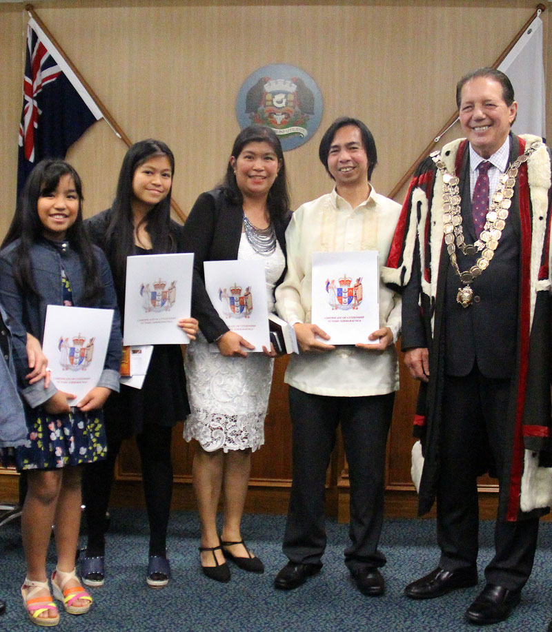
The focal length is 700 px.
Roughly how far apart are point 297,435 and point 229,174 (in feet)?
3.04

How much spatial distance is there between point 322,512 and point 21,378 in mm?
1060

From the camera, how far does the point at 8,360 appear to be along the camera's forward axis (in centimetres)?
191

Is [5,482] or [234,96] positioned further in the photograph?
[234,96]

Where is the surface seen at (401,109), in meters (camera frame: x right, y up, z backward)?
(0.81, 1.34, -4.55)

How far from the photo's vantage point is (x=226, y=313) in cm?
233

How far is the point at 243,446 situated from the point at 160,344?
45cm

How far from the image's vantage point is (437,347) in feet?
6.86

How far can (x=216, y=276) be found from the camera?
231 cm

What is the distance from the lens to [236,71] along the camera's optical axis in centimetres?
459

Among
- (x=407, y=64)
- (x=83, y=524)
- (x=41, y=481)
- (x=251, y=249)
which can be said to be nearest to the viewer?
(x=41, y=481)

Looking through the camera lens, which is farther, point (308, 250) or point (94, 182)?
point (94, 182)

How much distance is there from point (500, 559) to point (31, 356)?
4.94 ft

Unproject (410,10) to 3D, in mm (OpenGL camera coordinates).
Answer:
(851, 1939, -4457)

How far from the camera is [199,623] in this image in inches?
80.7

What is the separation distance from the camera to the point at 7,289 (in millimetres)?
1994

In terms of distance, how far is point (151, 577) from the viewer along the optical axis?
232cm

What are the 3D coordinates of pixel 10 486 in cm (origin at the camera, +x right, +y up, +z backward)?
(-120, -77, -317)

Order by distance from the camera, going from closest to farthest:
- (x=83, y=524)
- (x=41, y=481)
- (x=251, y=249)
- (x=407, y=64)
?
(x=41, y=481) → (x=251, y=249) → (x=83, y=524) → (x=407, y=64)

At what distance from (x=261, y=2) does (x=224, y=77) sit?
0.52m

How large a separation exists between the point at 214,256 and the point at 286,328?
37 centimetres

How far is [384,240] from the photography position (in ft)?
7.50

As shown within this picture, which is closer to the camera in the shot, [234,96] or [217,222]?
[217,222]
